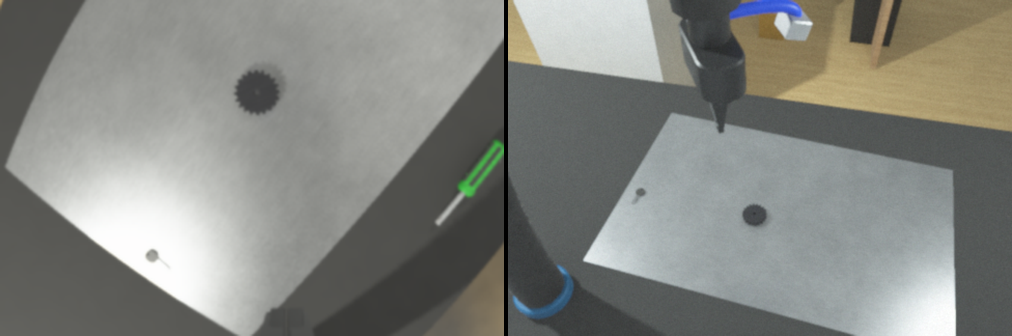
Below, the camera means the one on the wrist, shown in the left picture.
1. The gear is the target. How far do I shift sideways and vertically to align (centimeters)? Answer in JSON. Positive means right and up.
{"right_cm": -3.3, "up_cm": 5.1}
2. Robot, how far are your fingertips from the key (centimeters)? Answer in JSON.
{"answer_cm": 36.0}
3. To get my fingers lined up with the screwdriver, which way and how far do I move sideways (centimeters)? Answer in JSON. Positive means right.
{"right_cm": 21.5}
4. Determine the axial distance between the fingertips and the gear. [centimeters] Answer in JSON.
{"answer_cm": 28.5}
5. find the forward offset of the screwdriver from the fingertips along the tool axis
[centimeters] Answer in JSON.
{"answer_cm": 26.9}
